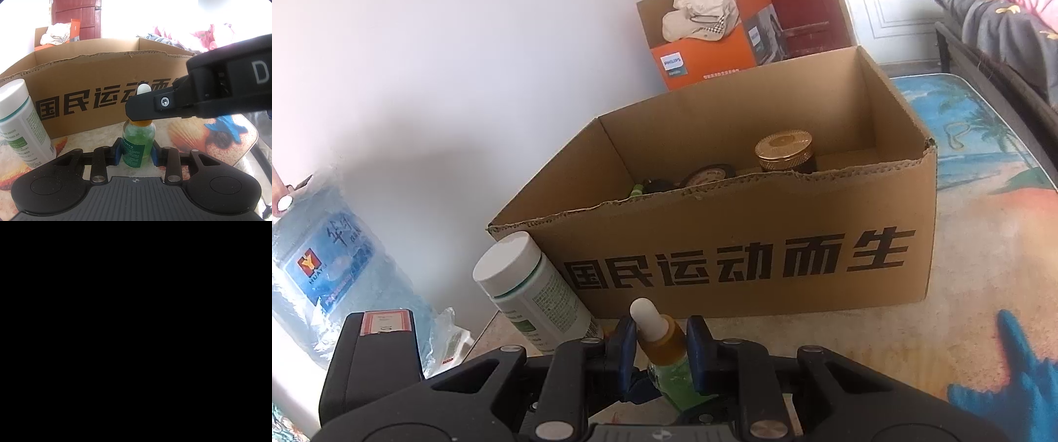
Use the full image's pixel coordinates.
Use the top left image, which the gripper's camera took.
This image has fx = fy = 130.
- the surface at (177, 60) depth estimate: 0.167 m
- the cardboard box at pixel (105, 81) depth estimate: 0.145 m
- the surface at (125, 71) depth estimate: 0.147 m
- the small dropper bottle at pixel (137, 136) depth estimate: 0.105 m
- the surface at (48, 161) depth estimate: 0.118 m
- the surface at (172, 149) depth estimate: 0.100 m
